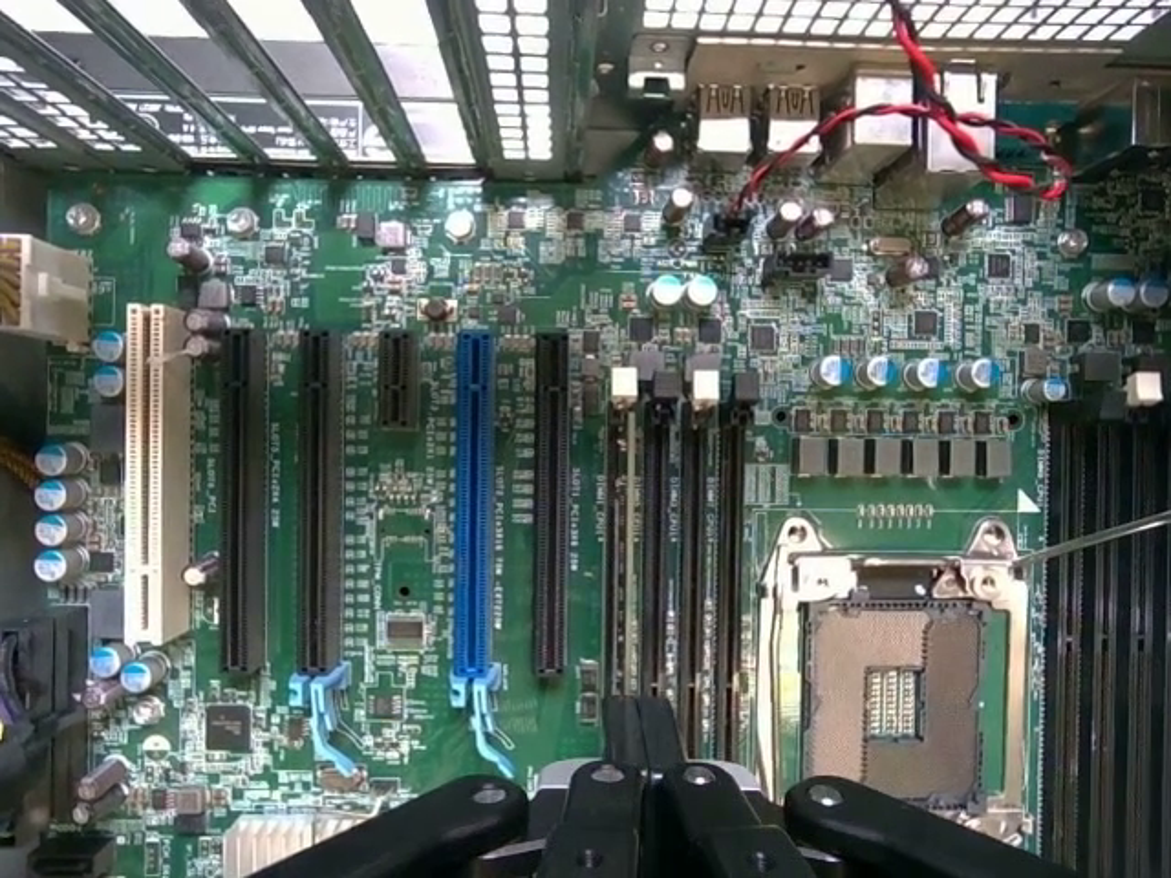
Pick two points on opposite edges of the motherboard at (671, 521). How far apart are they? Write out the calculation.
Physical size ≈ 27.1 cm
Edge pixels: (44, 527), (1043, 518)
Size in pixels = √((1043 − 44)² + (527 − 518)²) = 999 px
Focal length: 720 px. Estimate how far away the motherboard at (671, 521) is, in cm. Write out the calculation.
Depth = focal length × physical size ÷ size in pixels = 720 × 27.1 ÷ 999 = 19.5 cm
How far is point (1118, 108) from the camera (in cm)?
18.0
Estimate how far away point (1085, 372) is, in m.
0.197
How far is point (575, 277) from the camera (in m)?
0.198
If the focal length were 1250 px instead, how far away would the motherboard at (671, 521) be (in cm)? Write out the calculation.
Depth = focal length × physical size ÷ size in pixels = 1250 × 27.1 ÷ 999 = 33.9 cm
